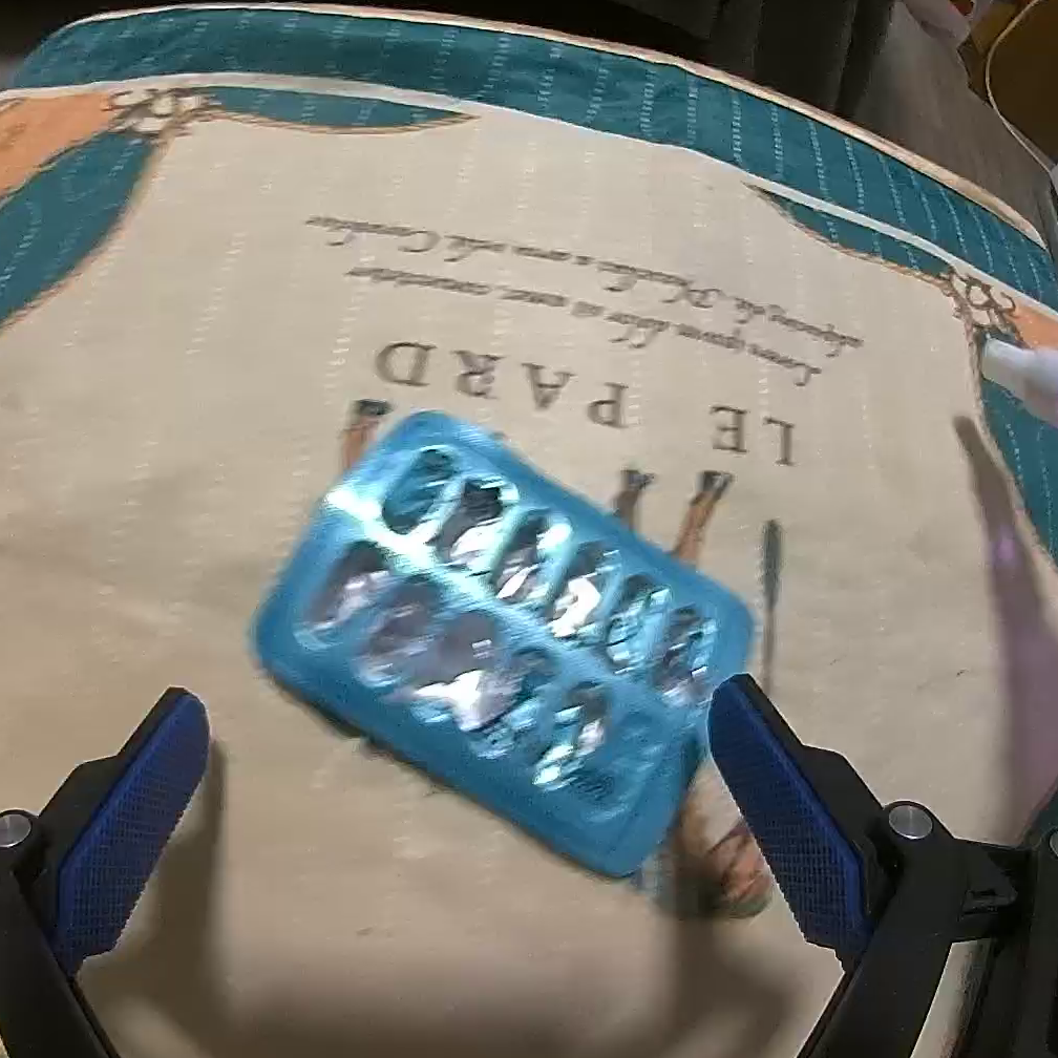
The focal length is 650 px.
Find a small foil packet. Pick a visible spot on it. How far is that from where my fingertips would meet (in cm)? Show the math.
Where the fingertips would meet: pixel (460, 681), depth ≈ 13.1 cm
Small foil packet: pixel (469, 613), depth ≈ 13.0 cm
Forward = object depth - fingertip depth = 13.0 - 13.1 = -0.1 cm
Right of the fingertips ≈ 0.2 cm
Down from the fingertips ≈ -1.5 cm
Distance = √(forward² + right² + down²) = √((-0.1)² + 0.2² + (-1.5)²) = 1.5 cm
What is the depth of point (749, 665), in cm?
13.9
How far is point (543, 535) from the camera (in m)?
0.14
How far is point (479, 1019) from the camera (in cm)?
10.7
